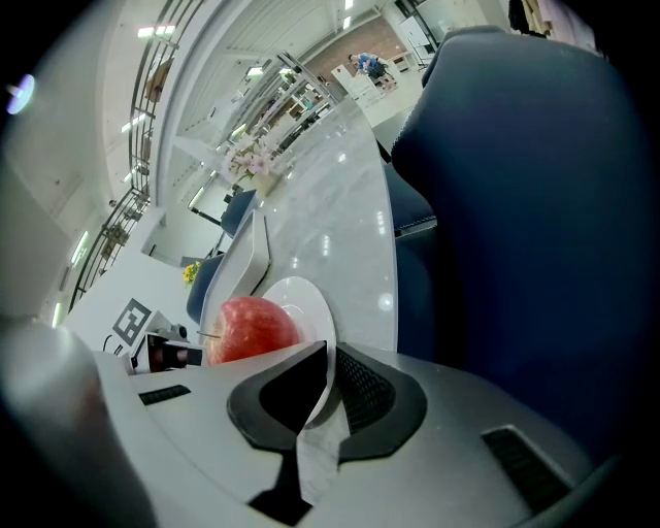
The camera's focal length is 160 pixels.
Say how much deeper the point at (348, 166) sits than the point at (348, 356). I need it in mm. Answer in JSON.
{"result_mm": 112}

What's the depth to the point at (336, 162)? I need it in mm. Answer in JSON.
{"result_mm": 230}

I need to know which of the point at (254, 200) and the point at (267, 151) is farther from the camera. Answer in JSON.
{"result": "point at (254, 200)"}

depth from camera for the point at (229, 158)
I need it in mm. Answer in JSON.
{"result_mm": 401}

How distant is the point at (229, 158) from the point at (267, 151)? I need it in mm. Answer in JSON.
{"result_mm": 145}

